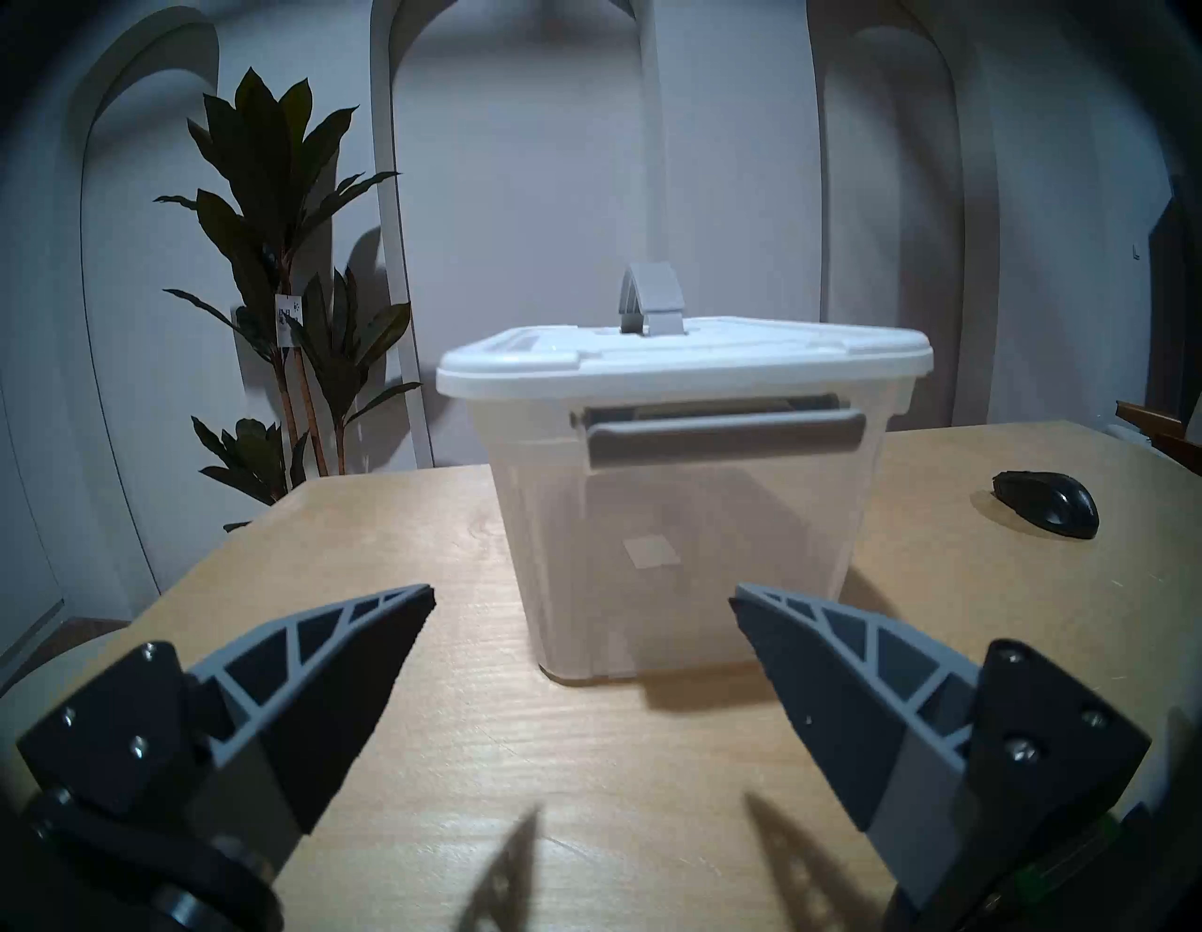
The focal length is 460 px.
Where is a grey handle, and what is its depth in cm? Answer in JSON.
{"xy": [657, 441], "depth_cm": 15.8}
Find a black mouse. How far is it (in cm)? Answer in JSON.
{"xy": [1045, 506], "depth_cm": 33.0}
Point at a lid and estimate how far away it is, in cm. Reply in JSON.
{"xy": [724, 357], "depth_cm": 15.8}
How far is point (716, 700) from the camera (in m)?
0.212
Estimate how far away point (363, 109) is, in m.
1.081
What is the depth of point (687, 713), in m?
0.207
